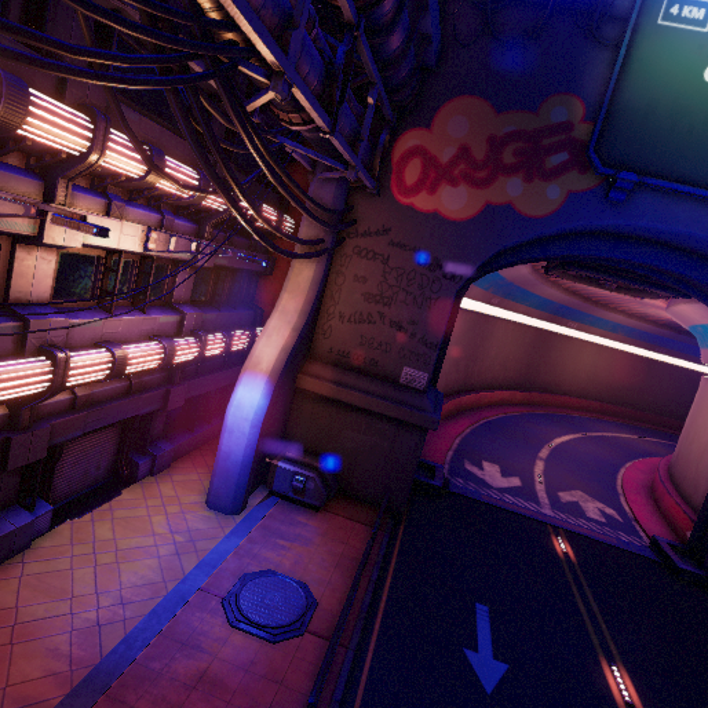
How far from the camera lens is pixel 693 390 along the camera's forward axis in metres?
50.5

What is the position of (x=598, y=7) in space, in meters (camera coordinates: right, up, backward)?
(7.40, 10.47, -12.64)

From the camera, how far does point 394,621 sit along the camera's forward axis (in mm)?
11237

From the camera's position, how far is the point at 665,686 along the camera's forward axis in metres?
11.1

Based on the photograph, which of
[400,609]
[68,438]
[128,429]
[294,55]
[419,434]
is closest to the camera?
[294,55]

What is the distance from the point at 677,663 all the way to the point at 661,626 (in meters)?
1.63

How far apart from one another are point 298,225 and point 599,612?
685 inches

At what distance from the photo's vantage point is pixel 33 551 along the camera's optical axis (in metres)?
10.6

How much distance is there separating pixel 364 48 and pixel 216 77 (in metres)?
5.07

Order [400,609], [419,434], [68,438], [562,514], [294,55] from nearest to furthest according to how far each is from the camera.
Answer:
[294,55] < [68,438] < [400,609] < [419,434] < [562,514]

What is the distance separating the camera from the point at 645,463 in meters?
32.3

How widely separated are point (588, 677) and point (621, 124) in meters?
15.4

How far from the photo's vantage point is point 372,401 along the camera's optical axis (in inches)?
611

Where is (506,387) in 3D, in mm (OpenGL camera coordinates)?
(14442, -3157, -40774)

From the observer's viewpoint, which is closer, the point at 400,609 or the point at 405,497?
the point at 400,609

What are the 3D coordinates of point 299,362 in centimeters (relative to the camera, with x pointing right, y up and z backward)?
(-189, -30, -1583)

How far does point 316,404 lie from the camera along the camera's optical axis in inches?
642

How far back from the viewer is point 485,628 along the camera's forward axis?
11.7 metres

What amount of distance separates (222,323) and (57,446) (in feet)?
21.6

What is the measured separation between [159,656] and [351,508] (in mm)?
7798

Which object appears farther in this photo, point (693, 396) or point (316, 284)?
point (693, 396)

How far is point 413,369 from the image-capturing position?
15.8 meters
